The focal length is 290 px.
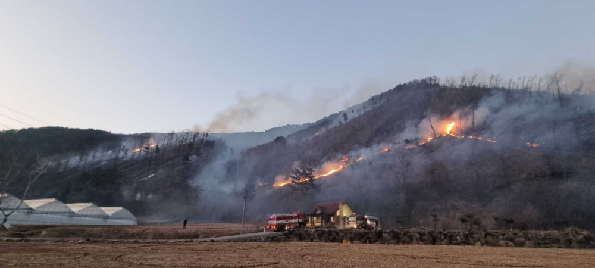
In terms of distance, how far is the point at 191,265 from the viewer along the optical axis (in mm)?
16016

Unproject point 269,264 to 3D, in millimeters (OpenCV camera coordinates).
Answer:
(-1630, 7693, 16812)

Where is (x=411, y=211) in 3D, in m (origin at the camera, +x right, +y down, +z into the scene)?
(28.62, 19.35, 71.69)

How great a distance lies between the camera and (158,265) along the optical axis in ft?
52.4

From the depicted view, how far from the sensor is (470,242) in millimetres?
32750

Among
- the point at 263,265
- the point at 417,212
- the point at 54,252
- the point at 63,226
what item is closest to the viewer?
the point at 263,265

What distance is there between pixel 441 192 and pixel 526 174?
68.7ft

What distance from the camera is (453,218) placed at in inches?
2424

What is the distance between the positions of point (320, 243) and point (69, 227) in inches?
1600

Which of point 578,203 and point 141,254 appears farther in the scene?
point 578,203

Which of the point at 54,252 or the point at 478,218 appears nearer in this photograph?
the point at 54,252

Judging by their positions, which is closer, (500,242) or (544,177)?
(500,242)

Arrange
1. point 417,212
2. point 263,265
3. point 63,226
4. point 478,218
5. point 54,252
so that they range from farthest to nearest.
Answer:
1. point 417,212
2. point 478,218
3. point 63,226
4. point 54,252
5. point 263,265

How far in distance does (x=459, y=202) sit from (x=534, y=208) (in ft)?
45.7

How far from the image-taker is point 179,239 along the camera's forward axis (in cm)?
3453

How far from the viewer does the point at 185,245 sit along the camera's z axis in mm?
28172

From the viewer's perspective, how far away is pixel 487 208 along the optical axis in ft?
211

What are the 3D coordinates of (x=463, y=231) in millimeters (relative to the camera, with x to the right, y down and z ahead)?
(20991, 12323, 36156)

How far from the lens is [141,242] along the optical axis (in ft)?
101

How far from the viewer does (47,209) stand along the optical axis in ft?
232

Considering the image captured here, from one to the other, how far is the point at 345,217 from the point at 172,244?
116ft

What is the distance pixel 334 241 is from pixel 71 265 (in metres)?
29.1

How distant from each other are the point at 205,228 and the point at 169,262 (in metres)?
30.6
